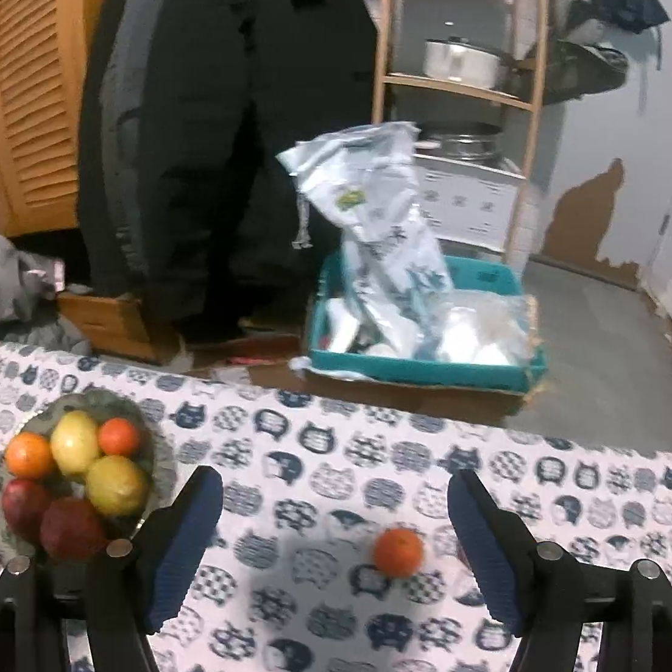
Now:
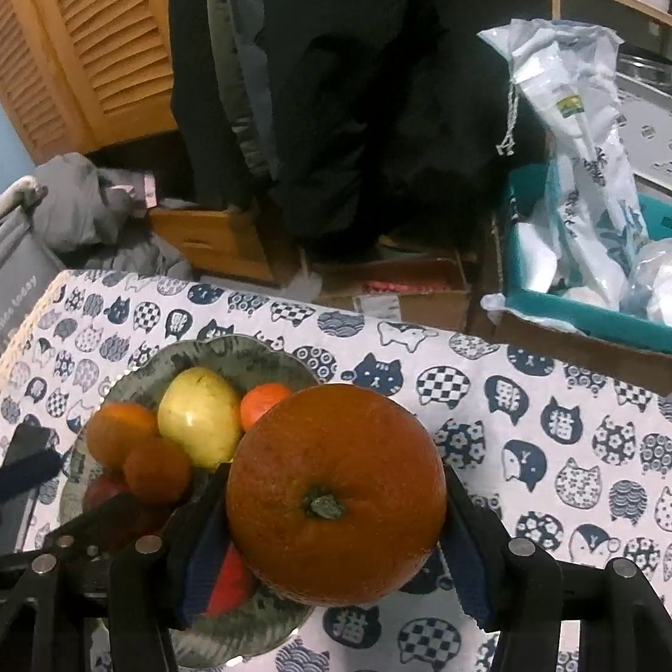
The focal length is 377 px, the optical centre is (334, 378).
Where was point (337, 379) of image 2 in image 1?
[165, 419]
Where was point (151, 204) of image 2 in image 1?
[59, 288]
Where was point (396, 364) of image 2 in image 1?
[202, 407]
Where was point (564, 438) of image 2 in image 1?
[318, 450]
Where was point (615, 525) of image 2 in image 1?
[371, 512]
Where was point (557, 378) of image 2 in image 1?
[314, 408]
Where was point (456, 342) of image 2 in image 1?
[242, 390]
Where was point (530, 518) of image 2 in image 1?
[288, 503]
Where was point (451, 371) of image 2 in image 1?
[236, 409]
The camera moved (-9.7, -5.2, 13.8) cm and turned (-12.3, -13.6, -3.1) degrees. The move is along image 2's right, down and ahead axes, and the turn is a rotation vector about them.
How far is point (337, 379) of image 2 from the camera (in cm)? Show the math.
In image 1: (165, 419)
Lens distortion: too large to triangulate
Depth by eye ≈ 30.0 cm
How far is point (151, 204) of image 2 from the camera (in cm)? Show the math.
In image 1: (59, 288)
Lens distortion: too large to triangulate
Depth by eye ≈ 77.2 cm
